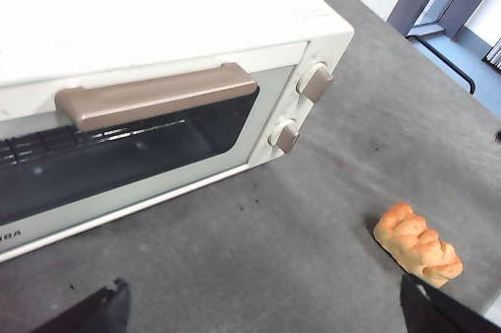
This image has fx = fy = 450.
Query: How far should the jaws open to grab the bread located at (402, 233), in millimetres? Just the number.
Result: 57
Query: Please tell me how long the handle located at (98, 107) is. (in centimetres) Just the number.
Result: 13.1
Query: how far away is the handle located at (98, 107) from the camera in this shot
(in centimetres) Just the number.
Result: 25.4
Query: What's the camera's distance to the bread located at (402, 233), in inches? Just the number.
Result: 20.6
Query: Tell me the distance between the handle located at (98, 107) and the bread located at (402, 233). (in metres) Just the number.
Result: 0.385
